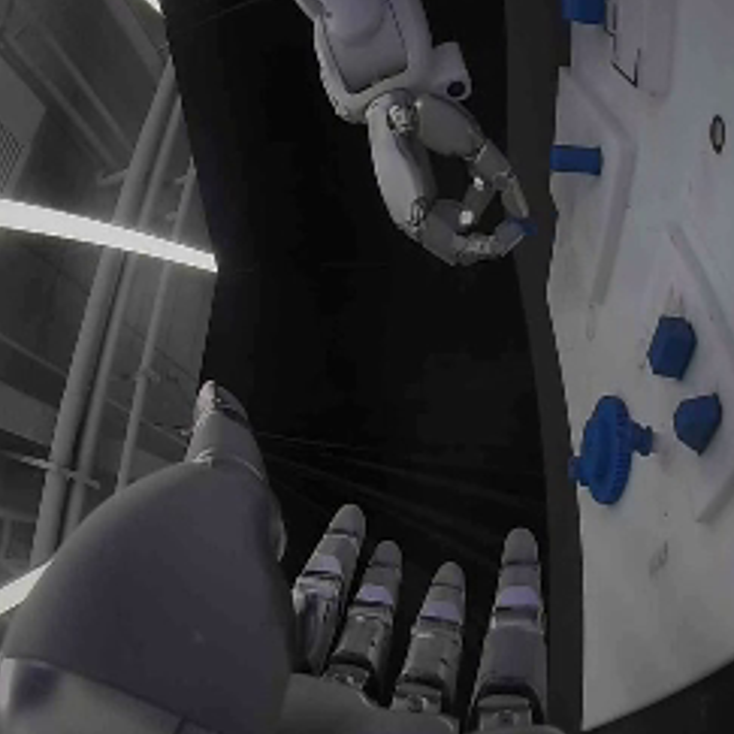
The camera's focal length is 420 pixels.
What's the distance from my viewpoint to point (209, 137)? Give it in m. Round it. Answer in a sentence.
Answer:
The estimated depth of point (209, 137) from the camera is 1.58 m.
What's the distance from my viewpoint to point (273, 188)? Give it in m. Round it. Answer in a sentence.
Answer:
The estimated depth of point (273, 188) from the camera is 1.63 m.
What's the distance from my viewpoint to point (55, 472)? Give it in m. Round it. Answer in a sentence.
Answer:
The estimated depth of point (55, 472) from the camera is 1.61 m.
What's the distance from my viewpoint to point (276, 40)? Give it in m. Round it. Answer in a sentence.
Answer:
The estimated depth of point (276, 40) from the camera is 1.31 m.
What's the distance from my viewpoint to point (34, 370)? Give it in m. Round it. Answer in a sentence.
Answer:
The estimated depth of point (34, 370) from the camera is 1.83 m.
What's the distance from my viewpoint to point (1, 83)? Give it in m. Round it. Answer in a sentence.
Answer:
The estimated depth of point (1, 83) from the camera is 1.65 m.
